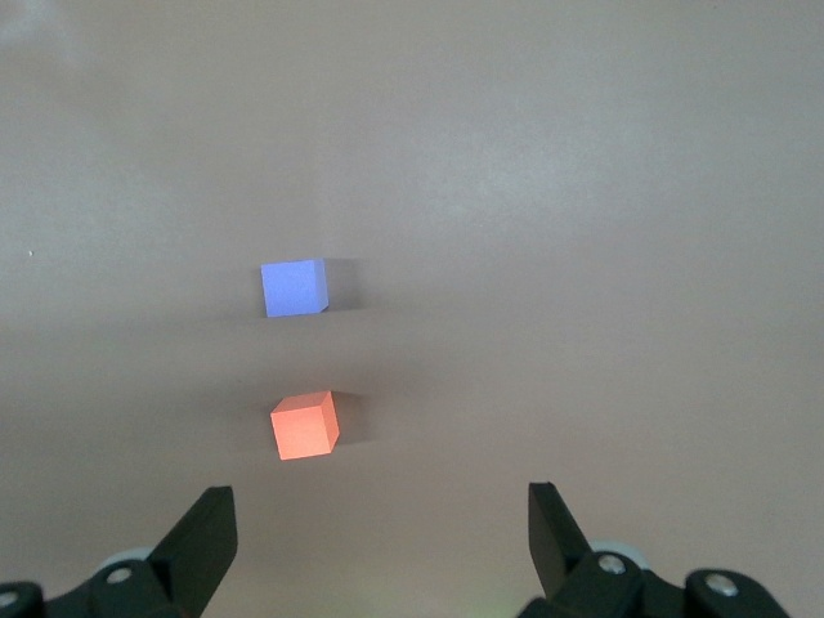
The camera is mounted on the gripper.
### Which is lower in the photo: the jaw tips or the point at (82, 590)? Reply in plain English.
In the photo, the point at (82, 590) appears lower than the jaw tips.

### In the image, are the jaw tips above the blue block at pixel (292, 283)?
No.

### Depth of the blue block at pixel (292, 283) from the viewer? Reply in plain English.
The camera is 56.2 centimeters from the blue block at pixel (292, 283).

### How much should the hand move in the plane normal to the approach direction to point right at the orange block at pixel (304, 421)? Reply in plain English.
The sideways and vertical offset from the gripper's axis to the orange block at pixel (304, 421) is 11.7 centimeters to the left and 12.1 centimeters down.

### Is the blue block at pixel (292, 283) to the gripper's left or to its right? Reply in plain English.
Left, no doubt.

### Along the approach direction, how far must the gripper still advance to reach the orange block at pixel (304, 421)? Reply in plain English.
41.7 centimeters forward.

